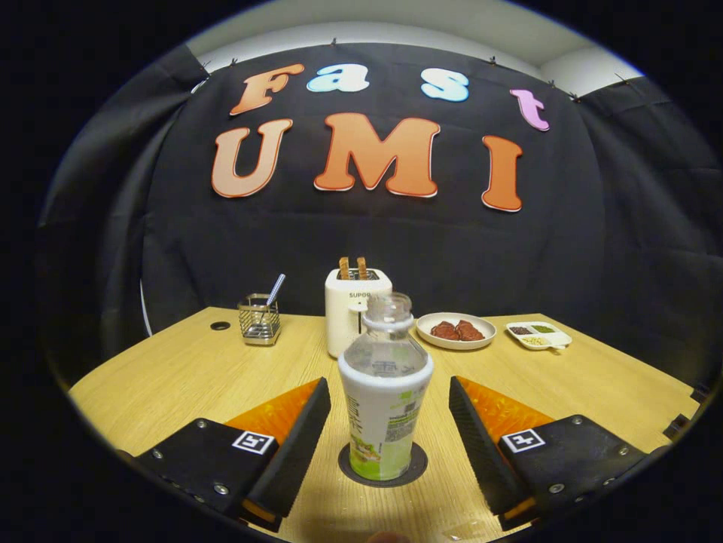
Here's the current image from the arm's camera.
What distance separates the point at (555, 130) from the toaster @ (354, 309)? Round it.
44 inches.

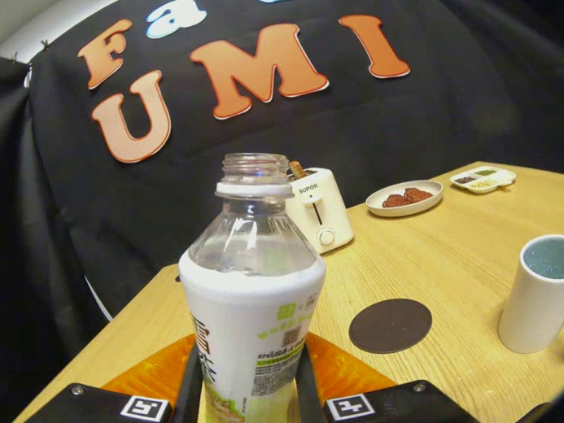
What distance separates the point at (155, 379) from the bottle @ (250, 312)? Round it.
2 inches.

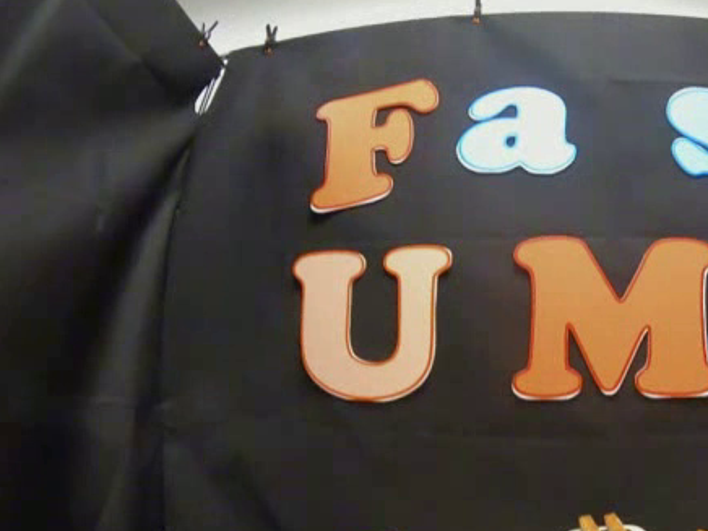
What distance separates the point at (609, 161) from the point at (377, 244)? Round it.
18 inches.

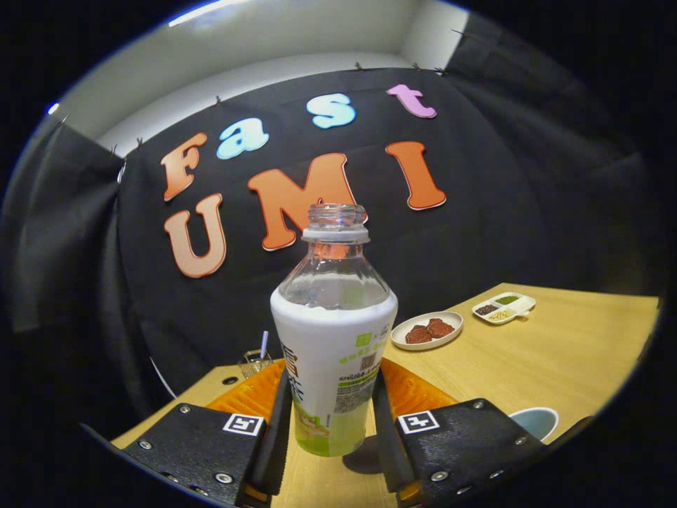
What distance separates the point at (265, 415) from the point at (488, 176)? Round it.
41 inches.

